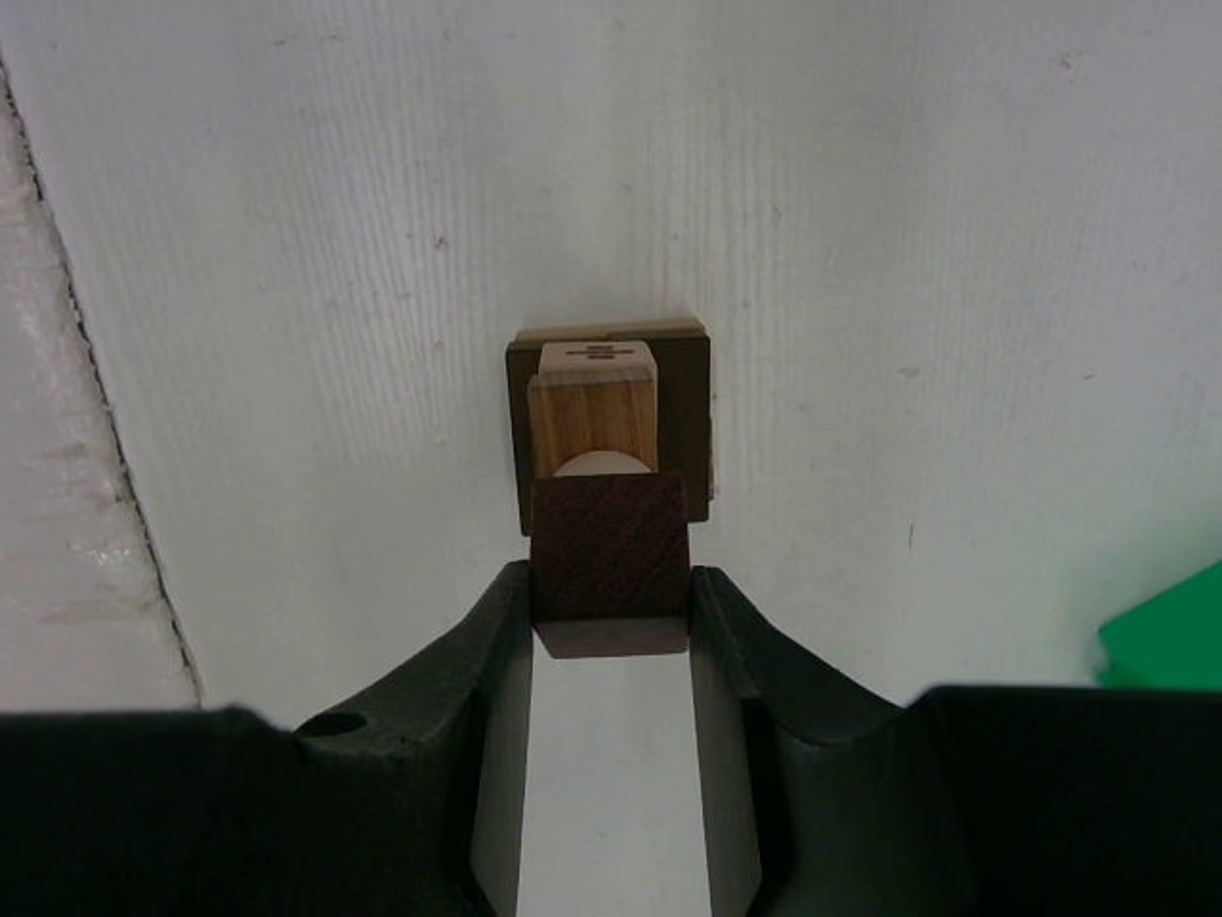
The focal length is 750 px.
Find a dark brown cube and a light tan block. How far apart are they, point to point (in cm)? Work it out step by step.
Dark brown cube: at (610, 543), depth ≈ 14.1 cm
Light tan block: at (594, 398), depth ≈ 17.6 cm
Offset in the image plane ≈ 3.1 cm
Depth offset = 17.6 - 14.1 = 3.5 cm
Total distance = √(offset in the image plane² + depth offset²) = √(3.1² + 3.5²) = 4.7 cm
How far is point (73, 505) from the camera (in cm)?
24.4
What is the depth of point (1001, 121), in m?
0.228
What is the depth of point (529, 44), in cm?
21.2
